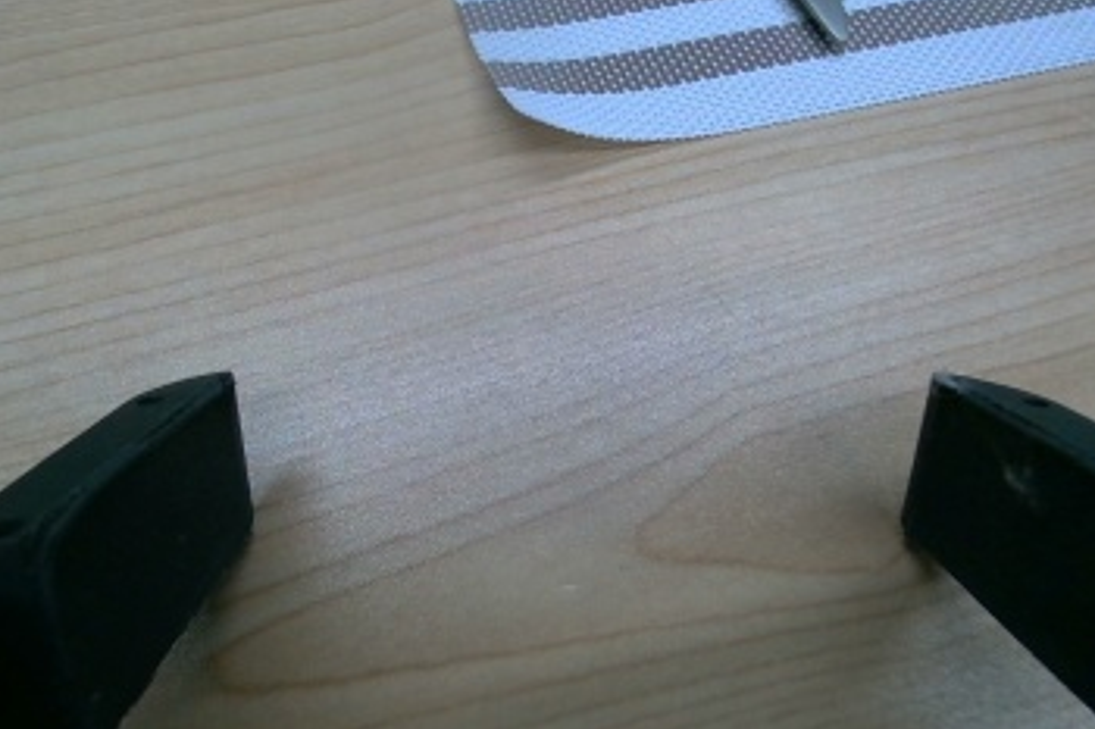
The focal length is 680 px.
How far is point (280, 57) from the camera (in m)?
0.138
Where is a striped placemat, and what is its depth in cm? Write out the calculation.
Location: (624, 61)
Edges: (483, 62), (1093, 62)
Size in the image = 1093 − 483 = 610 px
Physical size ≈ 12.5 cm
Distance = focal length × physical size ÷ size in the image = 680 × 12.5 ÷ 610 = 13.9 cm
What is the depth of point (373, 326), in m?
0.111
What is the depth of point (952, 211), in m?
0.122
